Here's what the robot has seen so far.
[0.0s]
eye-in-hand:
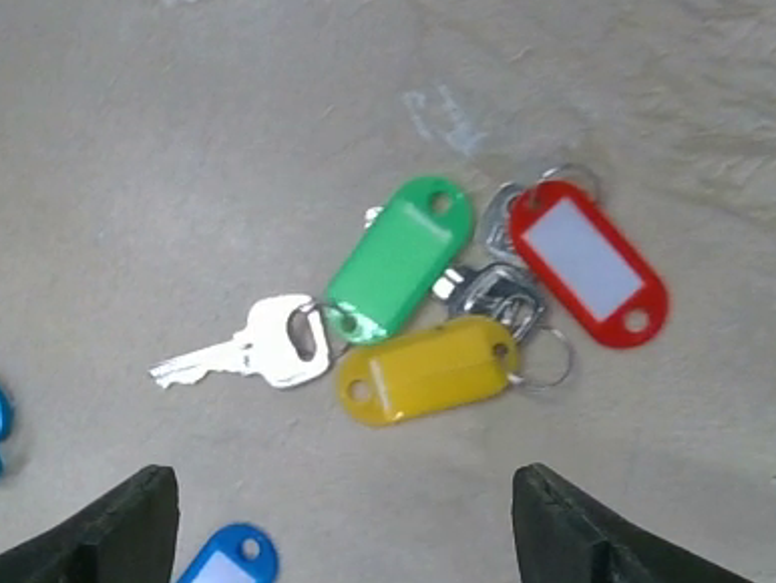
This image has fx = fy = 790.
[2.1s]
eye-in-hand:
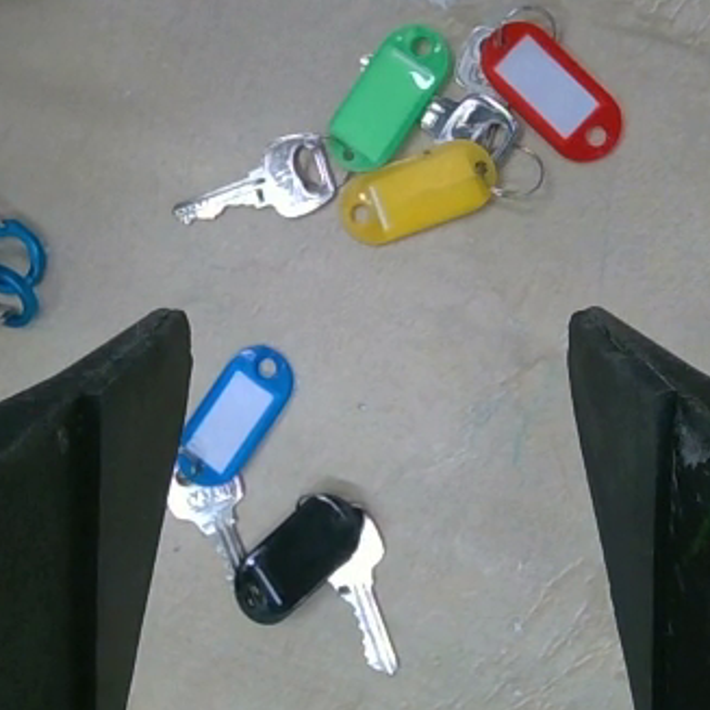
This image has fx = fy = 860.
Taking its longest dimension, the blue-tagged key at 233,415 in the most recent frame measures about 51 millimeters.
